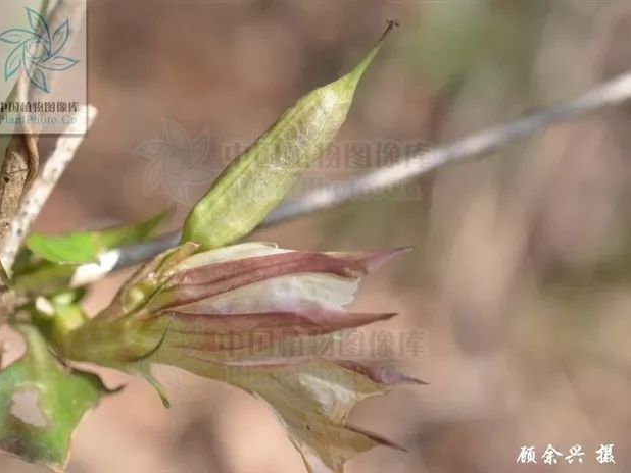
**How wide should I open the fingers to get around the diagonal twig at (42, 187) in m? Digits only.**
0.002

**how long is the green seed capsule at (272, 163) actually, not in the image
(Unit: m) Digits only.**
0.031

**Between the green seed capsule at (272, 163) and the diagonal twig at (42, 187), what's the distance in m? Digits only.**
0.027

